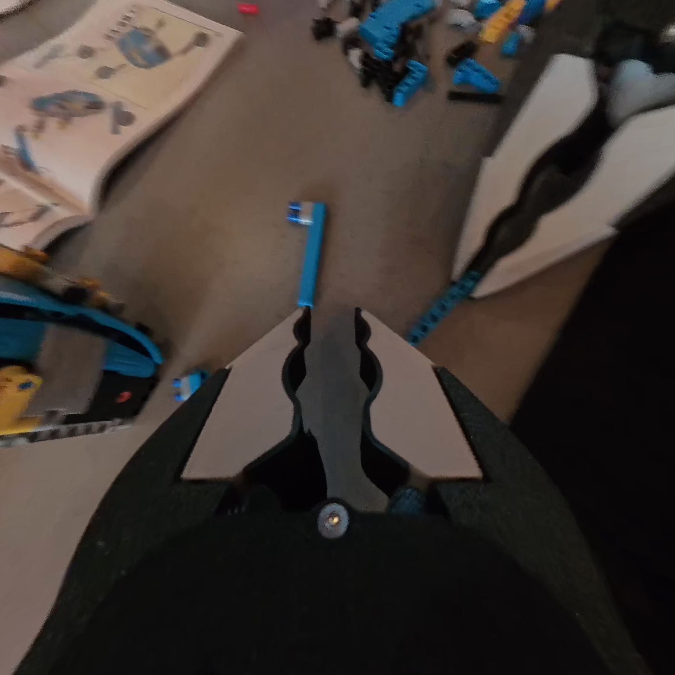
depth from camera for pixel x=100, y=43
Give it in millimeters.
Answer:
Around 222mm
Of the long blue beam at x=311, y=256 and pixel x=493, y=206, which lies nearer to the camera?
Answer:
Pixel x=493, y=206
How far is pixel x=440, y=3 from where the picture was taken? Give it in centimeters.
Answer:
Around 22.3cm
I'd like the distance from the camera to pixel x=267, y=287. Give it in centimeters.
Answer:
Around 18.1cm
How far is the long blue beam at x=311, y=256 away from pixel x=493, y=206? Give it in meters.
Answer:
Around 0.101m
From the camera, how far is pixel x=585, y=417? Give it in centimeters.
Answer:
Around 14.0cm
